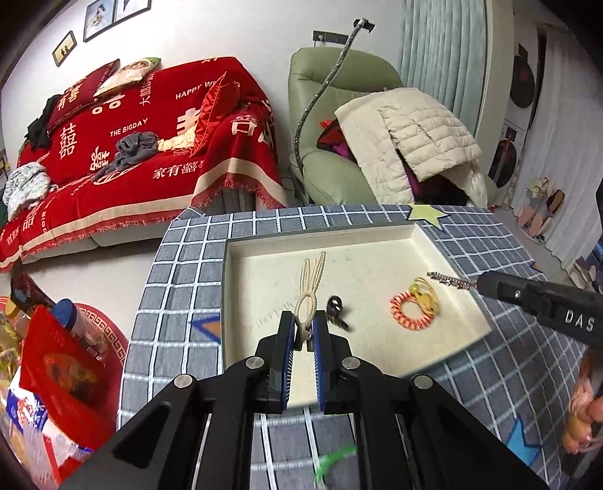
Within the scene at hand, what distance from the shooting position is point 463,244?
1.186 feet

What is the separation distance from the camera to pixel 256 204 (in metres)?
0.935

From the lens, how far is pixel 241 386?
6.6cm

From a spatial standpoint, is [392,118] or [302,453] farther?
[392,118]

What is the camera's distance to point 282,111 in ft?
4.351

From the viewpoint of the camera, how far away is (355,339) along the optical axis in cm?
23.0

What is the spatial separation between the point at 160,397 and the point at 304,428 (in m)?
0.159

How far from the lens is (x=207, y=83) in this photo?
1.006 meters

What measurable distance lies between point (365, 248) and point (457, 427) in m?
0.303

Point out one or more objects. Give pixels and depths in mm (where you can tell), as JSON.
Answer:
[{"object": "silver clip", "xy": [449, 281]}, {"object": "orange coil hair tie", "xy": [408, 311]}, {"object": "cream tray", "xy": [422, 234], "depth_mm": 329}, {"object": "cream hair clip", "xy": [311, 290]}, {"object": "small black clip", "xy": [336, 309], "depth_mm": 236}]

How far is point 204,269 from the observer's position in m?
0.296

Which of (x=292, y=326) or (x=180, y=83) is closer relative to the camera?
(x=292, y=326)

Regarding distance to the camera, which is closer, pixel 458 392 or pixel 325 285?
pixel 458 392

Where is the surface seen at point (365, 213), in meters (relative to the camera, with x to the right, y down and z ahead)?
(0.111, -0.080, 0.405)

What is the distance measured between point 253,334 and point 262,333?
0.010 metres

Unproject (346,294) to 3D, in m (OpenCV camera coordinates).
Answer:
(0.050, 0.044, 0.274)

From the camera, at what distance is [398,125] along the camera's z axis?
58.6 centimetres

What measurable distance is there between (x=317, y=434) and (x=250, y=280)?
0.639 feet
